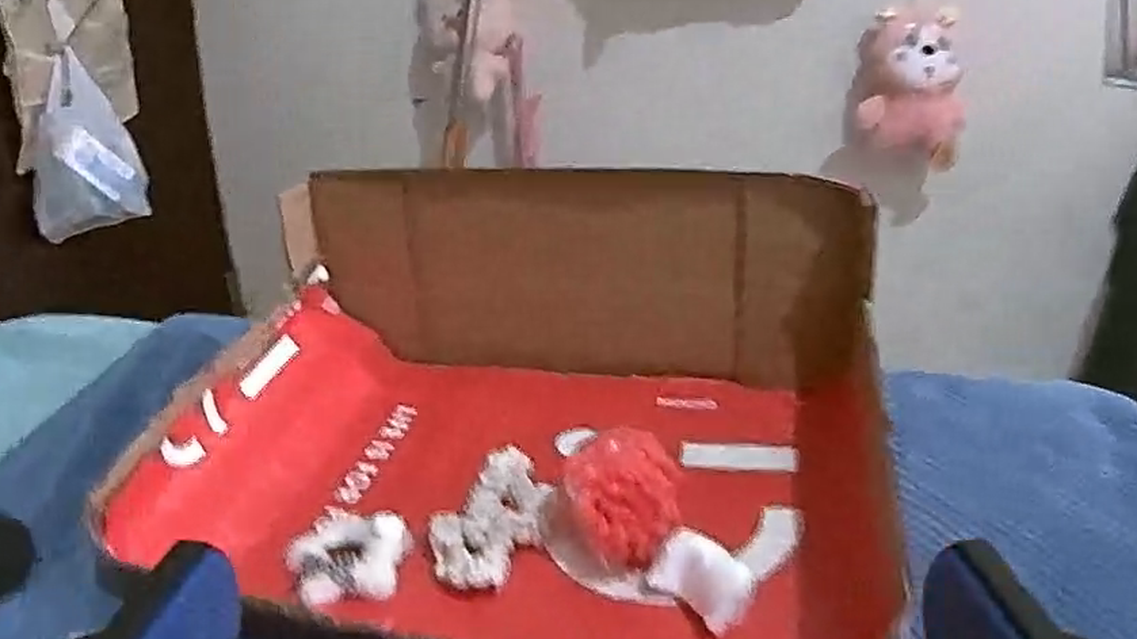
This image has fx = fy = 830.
- the red knitted toy at (617, 479) - width: 0.05 metres
- the red knitted toy at (617, 479) range from camera: 0.36 metres
- spatial distance the red knitted toy at (617, 479) to the cardboard tray at (474, 314): 0.21 metres
